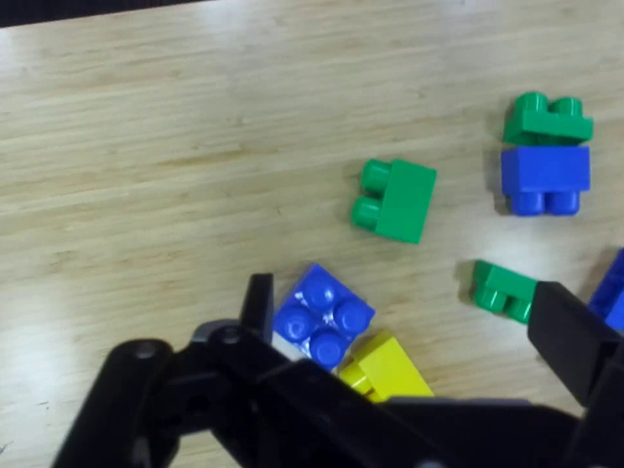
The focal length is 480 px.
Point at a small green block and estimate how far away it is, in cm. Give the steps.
Location: (503, 294)
Endpoints: (494, 311), (509, 270)
Size in pixels = sqrt((509 - 494)^2 + (311 - 270)^2) = 44 px
Physical size: about 3.7 cm
Depth = focal length * physical size / size in pixels = 480 * 3.7 / 44 = 40.4 cm
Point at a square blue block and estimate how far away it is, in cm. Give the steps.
Location: (324, 316)
Endpoints: (289, 292), (351, 341)
Size in pixels = sqrt((351 - 289)^2 + (341 - 292)^2) = 79 px
Physical size: about 6.2 cm
Depth = focal length * physical size / size in pixels = 480 * 6.2 / 79 = 37.7 cm
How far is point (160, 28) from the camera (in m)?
0.40
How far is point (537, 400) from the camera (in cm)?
43.7
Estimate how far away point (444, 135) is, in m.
0.42
